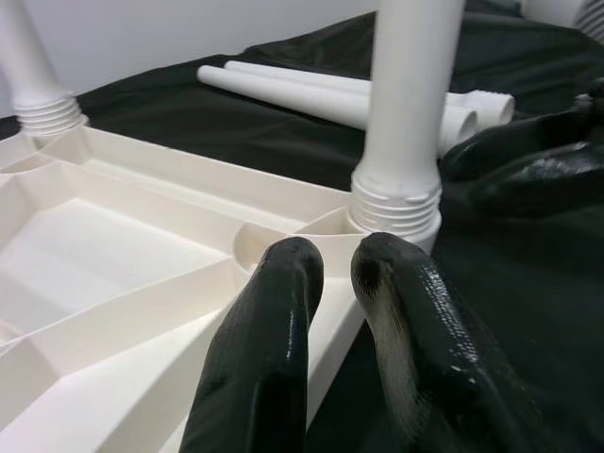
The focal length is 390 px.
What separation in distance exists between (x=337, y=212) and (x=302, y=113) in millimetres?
275

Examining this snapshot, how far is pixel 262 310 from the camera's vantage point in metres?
0.066

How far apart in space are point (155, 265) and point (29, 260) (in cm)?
9.1

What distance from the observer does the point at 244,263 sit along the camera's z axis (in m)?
0.216

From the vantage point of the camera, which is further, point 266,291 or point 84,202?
point 84,202

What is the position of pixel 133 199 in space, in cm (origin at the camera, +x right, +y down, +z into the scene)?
(-12.2, -1.9, 27.0)

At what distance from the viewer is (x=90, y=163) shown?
33.4 centimetres

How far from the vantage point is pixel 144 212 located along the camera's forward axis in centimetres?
26.9

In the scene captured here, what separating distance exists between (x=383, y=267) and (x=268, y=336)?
0.030 meters

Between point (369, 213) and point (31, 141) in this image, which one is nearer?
point (369, 213)

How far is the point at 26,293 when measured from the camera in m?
0.228

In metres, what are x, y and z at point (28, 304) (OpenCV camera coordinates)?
(-0.161, 0.045, 0.219)

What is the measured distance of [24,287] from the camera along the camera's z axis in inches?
9.16

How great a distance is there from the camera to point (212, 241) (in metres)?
0.244

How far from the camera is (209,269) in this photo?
20.0cm

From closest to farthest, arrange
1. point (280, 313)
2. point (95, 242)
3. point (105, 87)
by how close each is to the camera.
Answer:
point (280, 313), point (95, 242), point (105, 87)

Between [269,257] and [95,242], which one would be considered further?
[95,242]

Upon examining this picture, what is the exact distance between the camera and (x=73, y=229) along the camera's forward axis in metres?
0.277

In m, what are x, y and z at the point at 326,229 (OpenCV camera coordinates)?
(0.012, 0.002, 0.220)

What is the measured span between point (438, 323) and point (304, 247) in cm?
3.9

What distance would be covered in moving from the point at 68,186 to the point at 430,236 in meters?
0.276

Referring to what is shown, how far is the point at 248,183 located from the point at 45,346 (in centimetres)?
14.8

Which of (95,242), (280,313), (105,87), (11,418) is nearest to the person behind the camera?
(280,313)
